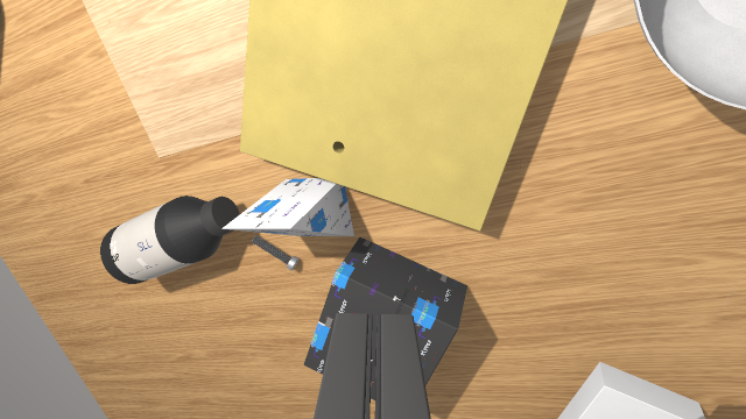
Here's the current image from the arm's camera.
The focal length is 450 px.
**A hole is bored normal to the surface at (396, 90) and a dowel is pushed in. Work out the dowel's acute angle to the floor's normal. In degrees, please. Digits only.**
0

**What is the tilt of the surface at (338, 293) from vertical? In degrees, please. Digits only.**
90

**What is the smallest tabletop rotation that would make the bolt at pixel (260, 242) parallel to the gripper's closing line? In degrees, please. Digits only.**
27

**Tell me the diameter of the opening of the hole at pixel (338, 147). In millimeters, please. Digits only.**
9

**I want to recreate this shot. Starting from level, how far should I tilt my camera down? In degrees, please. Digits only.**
59

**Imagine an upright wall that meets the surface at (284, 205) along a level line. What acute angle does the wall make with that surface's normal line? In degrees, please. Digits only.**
90

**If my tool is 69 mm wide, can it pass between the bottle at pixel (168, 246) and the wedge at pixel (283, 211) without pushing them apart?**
no

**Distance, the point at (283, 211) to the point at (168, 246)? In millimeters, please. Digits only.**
121

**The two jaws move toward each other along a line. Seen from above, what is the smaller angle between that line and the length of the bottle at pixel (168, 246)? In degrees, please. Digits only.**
28

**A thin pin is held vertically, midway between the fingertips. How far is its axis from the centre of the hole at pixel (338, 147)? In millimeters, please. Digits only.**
98

